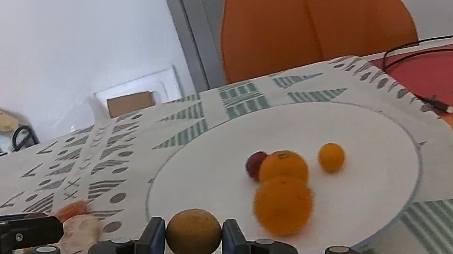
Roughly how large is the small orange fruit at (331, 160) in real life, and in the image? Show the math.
Physical size ≈ 2.5 cm
Edge pixels: (331, 142), (331, 173)
Size in pixels = 173 - 142 = 31 px
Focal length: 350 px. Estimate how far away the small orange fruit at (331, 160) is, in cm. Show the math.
Distance from the camera = focal length × physical size / size in pixels = 350 × 2.5 / 31 = 28.2 cm
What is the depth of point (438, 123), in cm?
25.6
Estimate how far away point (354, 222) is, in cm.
20.7
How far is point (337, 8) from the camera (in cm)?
72.8
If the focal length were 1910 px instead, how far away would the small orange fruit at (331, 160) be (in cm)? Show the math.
Distance from the camera = focal length × physical size / size in pixels = 1910 × 2.5 / 31 = 154.0 cm
